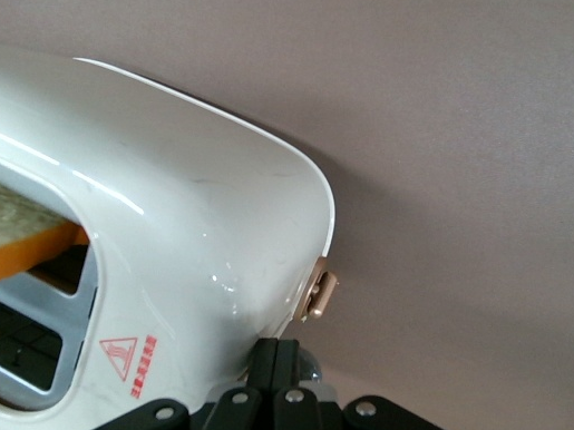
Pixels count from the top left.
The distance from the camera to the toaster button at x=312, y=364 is 14 cm.
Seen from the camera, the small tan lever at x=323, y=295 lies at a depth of 26 cm.
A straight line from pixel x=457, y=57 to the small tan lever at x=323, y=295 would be 17 cm long.
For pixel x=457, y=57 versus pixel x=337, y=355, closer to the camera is pixel x=457, y=57.
